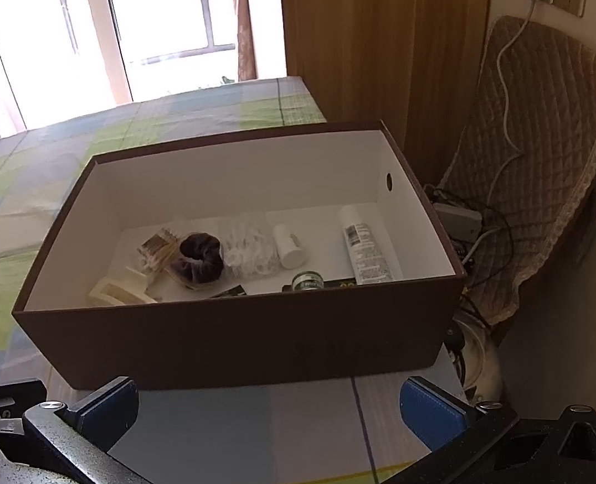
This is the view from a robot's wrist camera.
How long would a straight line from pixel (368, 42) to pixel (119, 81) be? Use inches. ~53.2 in
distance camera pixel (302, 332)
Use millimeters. ~295 mm
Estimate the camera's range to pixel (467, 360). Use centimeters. ~47.3 cm
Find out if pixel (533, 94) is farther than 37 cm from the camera yes
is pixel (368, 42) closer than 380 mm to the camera no
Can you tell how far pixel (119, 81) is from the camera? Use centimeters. ~171.5 cm
